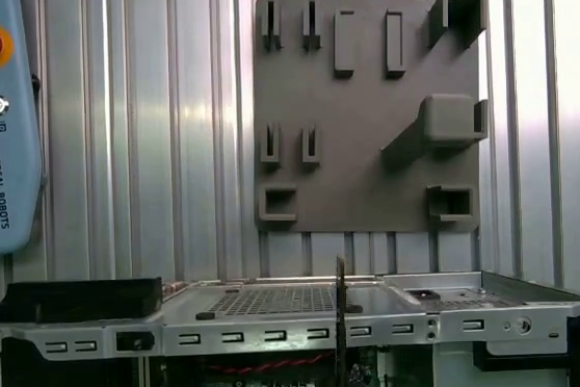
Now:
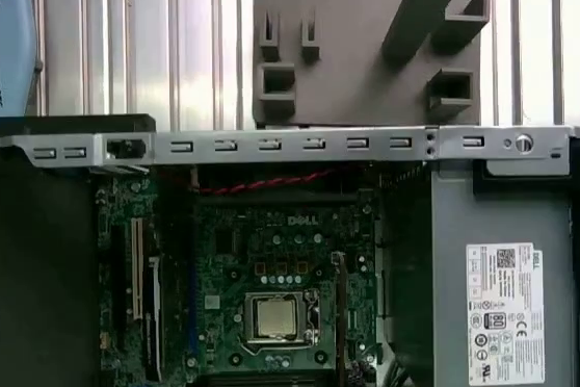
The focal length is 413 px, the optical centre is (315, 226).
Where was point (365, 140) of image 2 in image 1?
[367, 329]
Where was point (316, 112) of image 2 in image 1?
[317, 221]
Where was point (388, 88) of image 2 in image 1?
[388, 195]
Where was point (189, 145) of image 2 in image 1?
[197, 337]
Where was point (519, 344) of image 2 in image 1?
out of view
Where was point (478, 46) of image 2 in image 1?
[477, 147]
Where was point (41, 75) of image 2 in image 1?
[46, 189]
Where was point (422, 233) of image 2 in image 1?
out of view
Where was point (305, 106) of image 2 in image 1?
[306, 214]
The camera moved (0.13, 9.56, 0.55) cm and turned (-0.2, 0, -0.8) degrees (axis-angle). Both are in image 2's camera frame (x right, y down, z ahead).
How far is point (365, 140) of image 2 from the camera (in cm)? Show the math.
Same point in image 1: (367, 329)
Lens distortion: small
Corrected for the turn = (367, 329) rotated by (0.2, 0, 0.8) degrees = (366, 328)
Disparity in y = 328 - 140 = 188 px
Pixels from centre = 328 - 226 = 102 px
Depth = (focal length * move down - pixels from centre * move ahead) / disparity = (413 * 9.56 - 102 * 0.55) / 188 = (3948.28 - 56.1) / 188 = 3892.18 / 188 = 20.7 cm
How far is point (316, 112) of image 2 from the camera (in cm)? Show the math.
Same point in image 1: (317, 221)
Lens distortion: small
Corrected for the turn = (317, 221) rotated by (0.2, 0, 0.8) degrees = (317, 220)
Disparity in y = 220 - 112 = 108 px
Pixels from centre = 220 - 226 = -6 px
Depth = (focal length * move down - pixels from centre * move ahead) / disparity = (413 * 9.56 - (-6) * 0.55) / 108 = (3948.28 - (-3.3)) / 108 = 3951.58 / 108 = 36.6 cm
